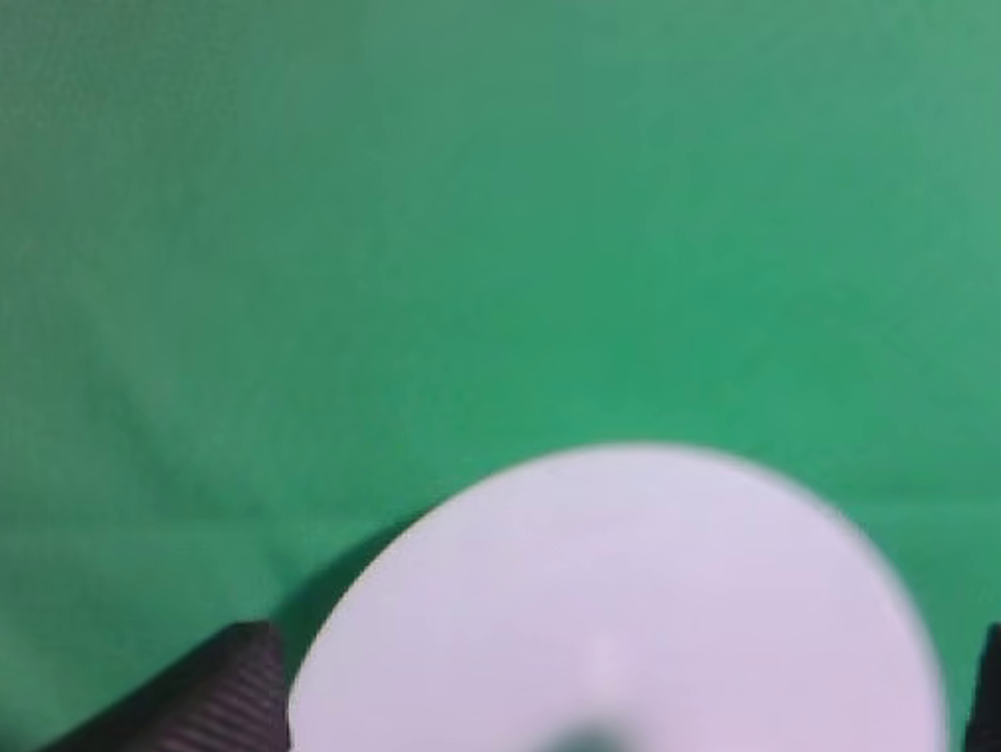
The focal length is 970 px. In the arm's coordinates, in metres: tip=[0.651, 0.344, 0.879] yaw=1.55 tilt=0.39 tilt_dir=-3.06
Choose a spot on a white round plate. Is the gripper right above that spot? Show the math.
White round plate: at (657, 574)
Going straight down, the gripper lands at: (645, 615)
Offset right in the picture ≈ 0.002 m
Offset up in the picture ≈ 0.008 m
Picture right, in the arm's axes = (cos(yaw), sin(yaw)) = (cos(1.55), sin(1.55)) = (0.021, 1.000)
Picture up, in the arm's axes = (-sin(yaw), cos(yaw)) = (-1.000, 0.021)
Move = offset right × picture right + offset up × picture up = 0.002 × (0.021, 1.000) + 0.008 × (-1.000, 0.021) = (-0.008, 0.002) m
Goal = tip + move = (0.651, 0.344) + (-0.008, 0.002) = (0.643, 0.346) m
Distance to move = √((-0.008)² + 0.002²) = 0.008 m
Lined up (within 0.02 m)? 0.008 < 0.02, so yes
